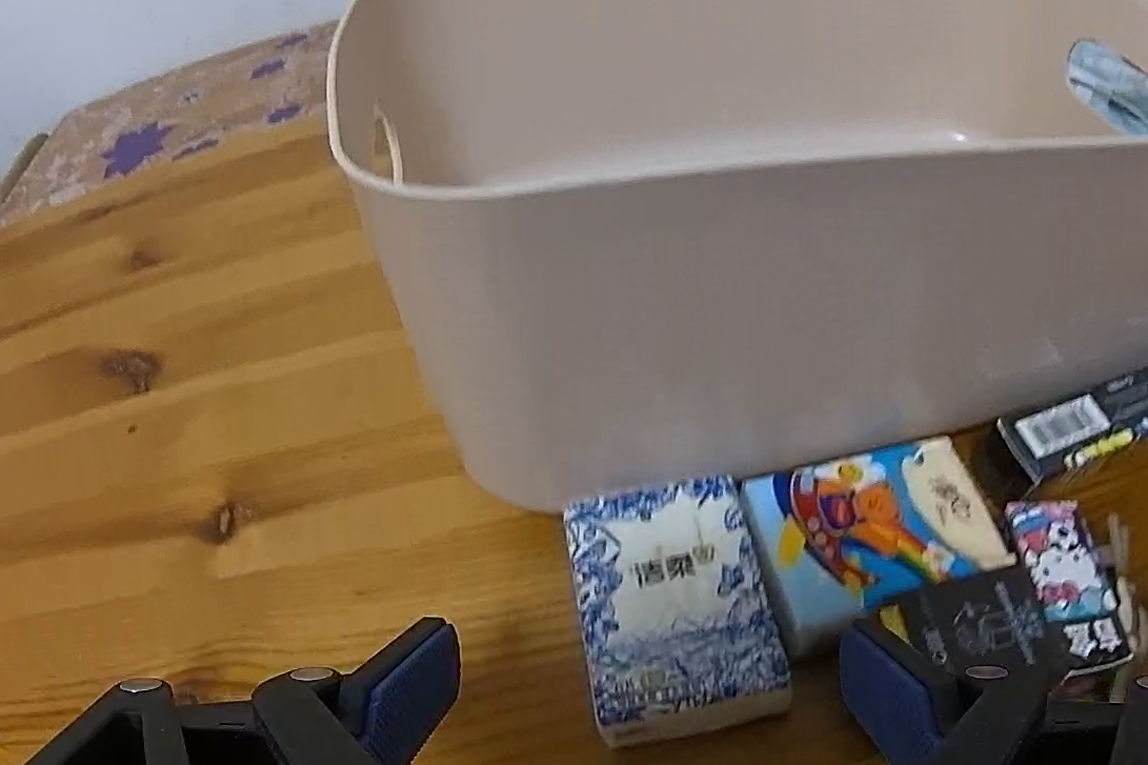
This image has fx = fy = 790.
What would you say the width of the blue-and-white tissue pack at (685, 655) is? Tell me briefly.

Looks like 1.8 inches.

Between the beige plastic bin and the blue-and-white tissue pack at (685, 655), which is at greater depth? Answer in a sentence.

The blue-and-white tissue pack is further.

